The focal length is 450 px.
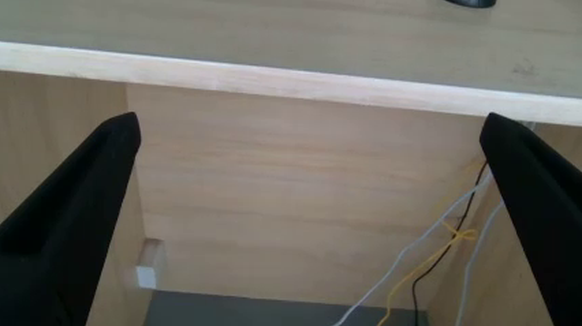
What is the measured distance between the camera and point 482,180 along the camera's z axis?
0.870m

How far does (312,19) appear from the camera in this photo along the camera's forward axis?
11.98 inches

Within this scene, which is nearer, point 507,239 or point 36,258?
point 36,258

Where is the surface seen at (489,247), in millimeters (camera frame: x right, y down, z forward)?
(391, 166, 879)

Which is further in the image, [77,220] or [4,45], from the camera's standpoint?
[4,45]

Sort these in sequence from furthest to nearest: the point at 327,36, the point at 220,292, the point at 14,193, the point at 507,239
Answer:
the point at 220,292, the point at 507,239, the point at 14,193, the point at 327,36

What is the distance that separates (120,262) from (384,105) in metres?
0.772

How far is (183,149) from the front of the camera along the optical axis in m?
0.846

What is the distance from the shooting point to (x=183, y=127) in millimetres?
813

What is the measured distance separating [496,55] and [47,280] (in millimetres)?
292

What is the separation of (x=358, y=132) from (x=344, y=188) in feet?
0.463

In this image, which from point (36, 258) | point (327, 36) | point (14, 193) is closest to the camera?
point (36, 258)

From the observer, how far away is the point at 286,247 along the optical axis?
3.376 feet

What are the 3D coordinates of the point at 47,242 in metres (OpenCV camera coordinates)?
(-0.046, 0.015, 0.082)

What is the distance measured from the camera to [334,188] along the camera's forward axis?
2.995 ft

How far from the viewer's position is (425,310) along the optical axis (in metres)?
1.130

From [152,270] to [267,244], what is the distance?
26.5cm

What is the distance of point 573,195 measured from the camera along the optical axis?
9.9cm

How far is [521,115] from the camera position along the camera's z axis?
256mm

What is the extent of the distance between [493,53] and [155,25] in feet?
0.722

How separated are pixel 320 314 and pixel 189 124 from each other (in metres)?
0.600

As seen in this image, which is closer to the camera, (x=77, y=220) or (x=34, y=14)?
(x=77, y=220)

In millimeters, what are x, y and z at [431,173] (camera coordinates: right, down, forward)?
(278, 22, 883)
